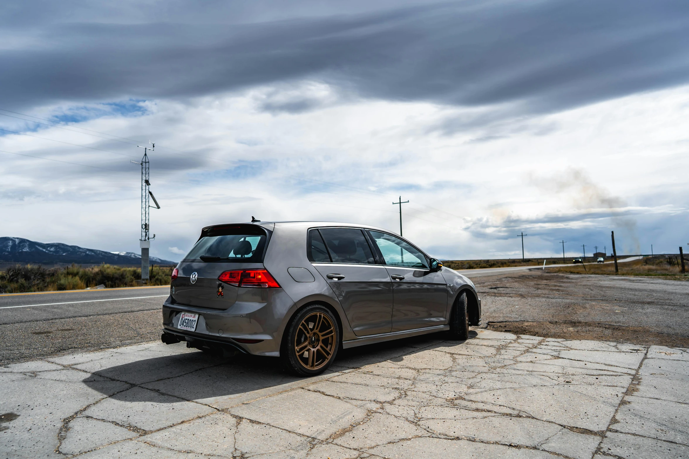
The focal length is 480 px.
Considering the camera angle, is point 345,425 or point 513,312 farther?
point 513,312

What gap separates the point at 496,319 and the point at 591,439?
607 centimetres

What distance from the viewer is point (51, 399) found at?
13.5ft

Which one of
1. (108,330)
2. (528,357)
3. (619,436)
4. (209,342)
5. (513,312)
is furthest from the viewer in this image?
(513,312)

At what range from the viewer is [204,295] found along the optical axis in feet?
16.1

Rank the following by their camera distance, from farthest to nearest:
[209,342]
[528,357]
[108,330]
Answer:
[108,330] → [528,357] → [209,342]

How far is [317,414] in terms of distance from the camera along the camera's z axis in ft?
12.4

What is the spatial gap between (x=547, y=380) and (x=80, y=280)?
21.4 metres

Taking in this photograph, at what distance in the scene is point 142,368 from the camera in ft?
17.2

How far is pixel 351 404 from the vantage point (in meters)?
4.03

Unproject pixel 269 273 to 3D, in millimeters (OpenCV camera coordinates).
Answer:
(-735, 434, 4695)

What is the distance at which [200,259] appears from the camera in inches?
204

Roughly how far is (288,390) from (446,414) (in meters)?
1.47

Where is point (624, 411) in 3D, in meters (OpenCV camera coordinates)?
(2.27, 1.48, 3.88)

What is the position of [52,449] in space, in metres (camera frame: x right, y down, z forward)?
(-1.88, 1.42, 3.08)

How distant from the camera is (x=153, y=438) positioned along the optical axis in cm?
327

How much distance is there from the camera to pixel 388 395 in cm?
429

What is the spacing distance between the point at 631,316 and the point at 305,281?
300 inches

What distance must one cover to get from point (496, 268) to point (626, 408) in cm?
5577

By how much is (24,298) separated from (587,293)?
1639 centimetres

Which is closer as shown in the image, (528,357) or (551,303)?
(528,357)

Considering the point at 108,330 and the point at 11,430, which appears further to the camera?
the point at 108,330

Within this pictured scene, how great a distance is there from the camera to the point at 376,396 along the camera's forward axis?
4270 mm
